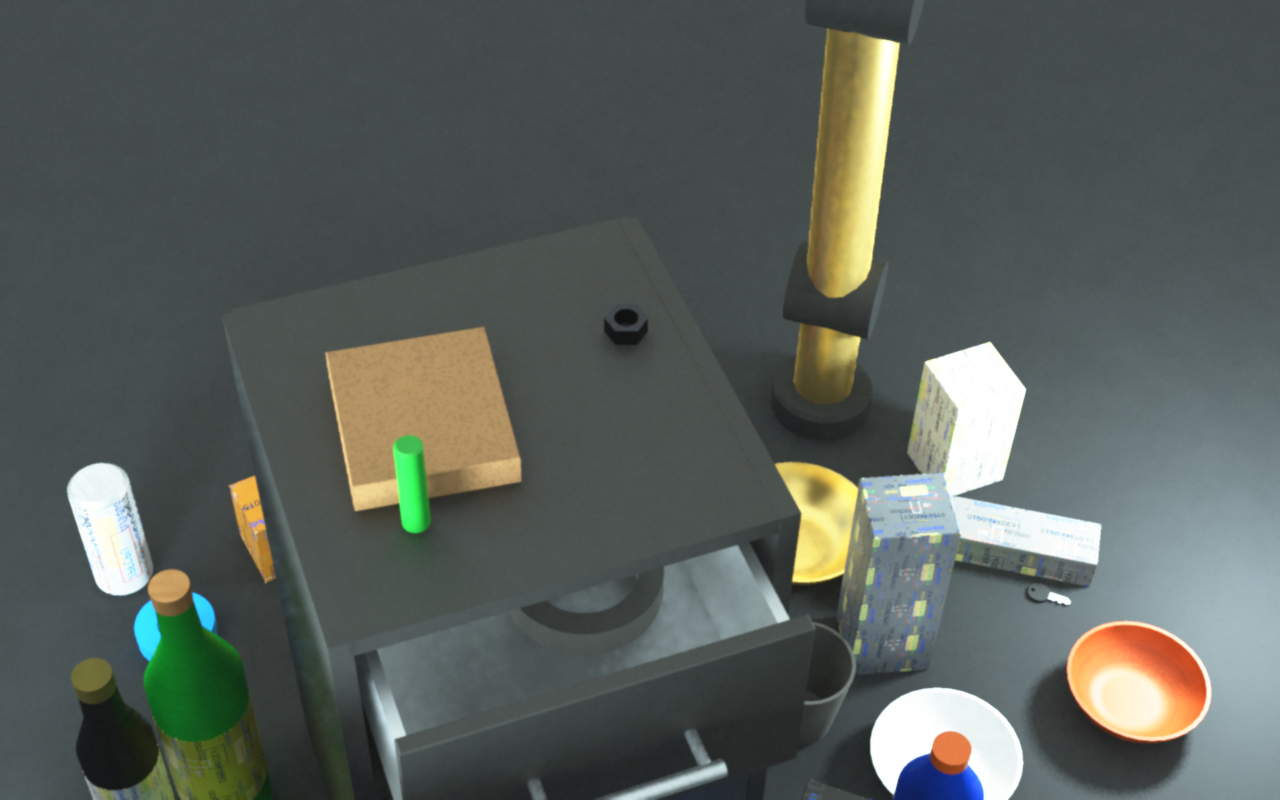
Question: please estimate depth for the spot at (428, 591)
Measure in m.
Answer: Maybe 1.10 m.

Question: At what distance from the camera does the spot at (508, 6) appear? Measure in m.
Answer: Approximately 2.35 m.

Question: Depth to the spot at (195, 746), please. Measure in m.
Answer: I'd estimate 1.44 m.

Question: Does the camera see the key @ (1045, 594) from a shorter distance than the cylinder @ (412, 483)? (Y/N)
Answer: N

Question: Which is the far one, the bottle @ (115, 740) or the nut @ (626, 332)?
Answer: The farther one is the bottle.

